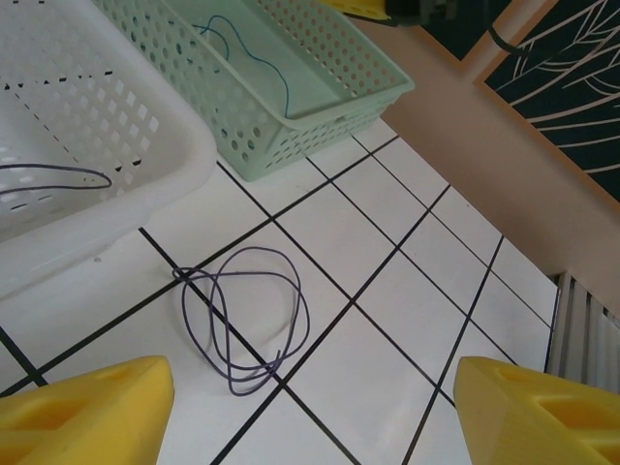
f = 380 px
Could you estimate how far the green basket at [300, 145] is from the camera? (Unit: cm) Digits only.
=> 35.9
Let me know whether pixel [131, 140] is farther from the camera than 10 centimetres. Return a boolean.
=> True
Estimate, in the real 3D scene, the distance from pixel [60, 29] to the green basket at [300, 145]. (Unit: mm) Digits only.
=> 198
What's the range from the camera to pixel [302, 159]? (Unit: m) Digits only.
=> 0.409
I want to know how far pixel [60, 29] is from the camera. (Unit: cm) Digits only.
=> 22.6
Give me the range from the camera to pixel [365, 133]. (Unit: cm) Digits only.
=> 50.7
